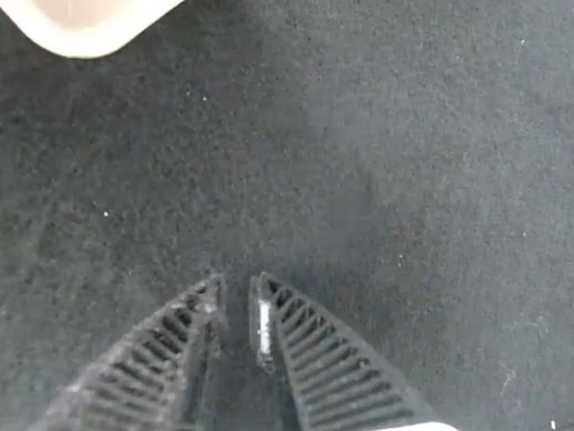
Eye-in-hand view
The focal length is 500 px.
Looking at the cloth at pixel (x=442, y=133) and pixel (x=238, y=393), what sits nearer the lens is pixel (x=238, y=393).
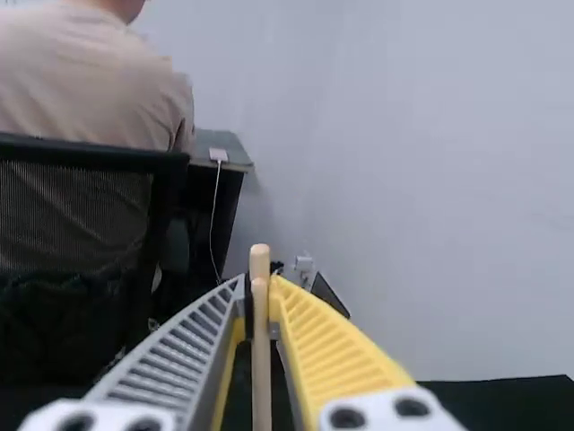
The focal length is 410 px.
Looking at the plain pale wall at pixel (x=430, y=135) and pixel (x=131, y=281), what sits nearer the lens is pixel (x=131, y=281).
